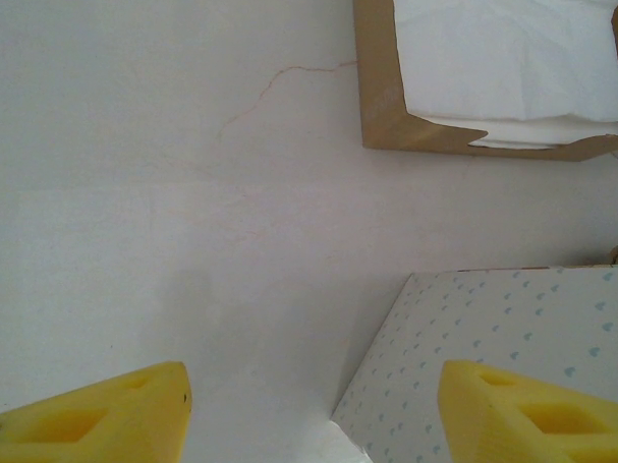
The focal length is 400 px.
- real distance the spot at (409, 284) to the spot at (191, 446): 16 centimetres
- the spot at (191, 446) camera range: 22 centimetres
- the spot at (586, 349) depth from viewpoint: 13 centimetres
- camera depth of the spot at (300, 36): 28 centimetres
